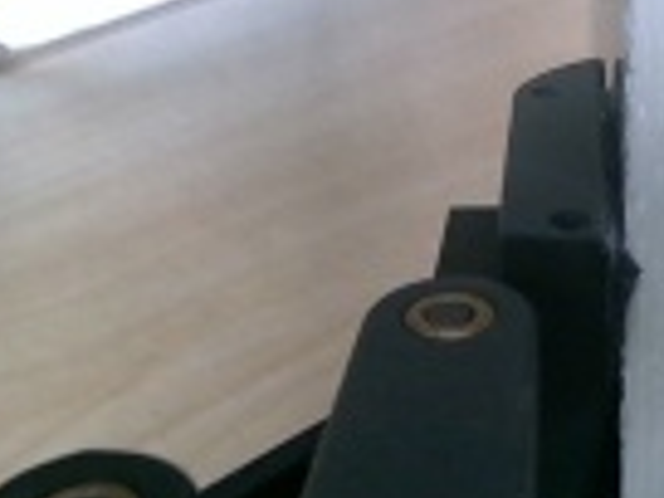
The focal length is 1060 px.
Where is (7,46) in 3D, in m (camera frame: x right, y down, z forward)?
(-0.072, -0.047, 0.262)

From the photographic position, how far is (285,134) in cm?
26.2

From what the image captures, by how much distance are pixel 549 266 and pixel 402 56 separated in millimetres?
188

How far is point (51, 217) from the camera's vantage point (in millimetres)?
266

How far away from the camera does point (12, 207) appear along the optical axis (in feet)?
0.87

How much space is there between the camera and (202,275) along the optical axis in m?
0.27

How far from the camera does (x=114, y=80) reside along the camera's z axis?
0.26 metres

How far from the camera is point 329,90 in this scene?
261 mm

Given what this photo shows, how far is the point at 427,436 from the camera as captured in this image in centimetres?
6.3

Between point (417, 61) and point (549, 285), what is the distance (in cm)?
18.8

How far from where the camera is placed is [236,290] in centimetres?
26.7

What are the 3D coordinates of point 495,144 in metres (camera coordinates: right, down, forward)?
(0.041, -0.026, 0.261)

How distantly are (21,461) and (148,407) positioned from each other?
3.0cm

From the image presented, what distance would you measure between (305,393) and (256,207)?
0.152ft

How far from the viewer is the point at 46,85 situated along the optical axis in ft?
0.86

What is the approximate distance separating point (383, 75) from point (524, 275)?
0.613ft

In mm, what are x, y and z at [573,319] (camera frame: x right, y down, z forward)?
(18, 5, 79)

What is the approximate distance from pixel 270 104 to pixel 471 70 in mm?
49
